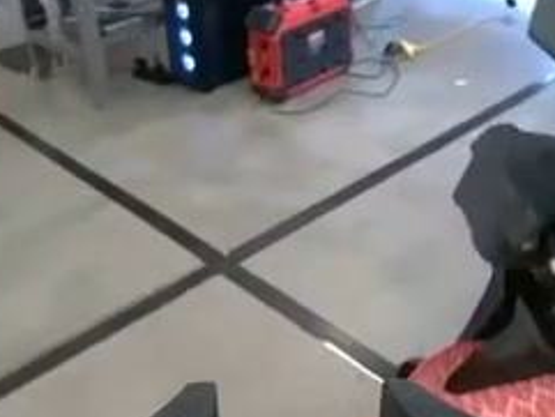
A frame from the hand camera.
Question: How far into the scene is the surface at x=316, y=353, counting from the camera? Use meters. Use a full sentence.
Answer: From where the picture was taken, the surface at x=316, y=353 is about 1.88 metres away.

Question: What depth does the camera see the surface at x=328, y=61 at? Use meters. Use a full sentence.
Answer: Seen from the camera, the surface at x=328, y=61 lies at a depth of 3.23 metres.

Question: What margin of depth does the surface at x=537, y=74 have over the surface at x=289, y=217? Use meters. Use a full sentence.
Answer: The distance from the camera to the surface at x=537, y=74 minus the distance to the surface at x=289, y=217 comes out to 0.95 metres.

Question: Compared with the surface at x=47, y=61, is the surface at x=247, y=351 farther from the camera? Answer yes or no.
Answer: no

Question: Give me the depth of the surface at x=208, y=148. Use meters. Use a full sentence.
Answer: From where the picture was taken, the surface at x=208, y=148 is about 2.91 metres away.

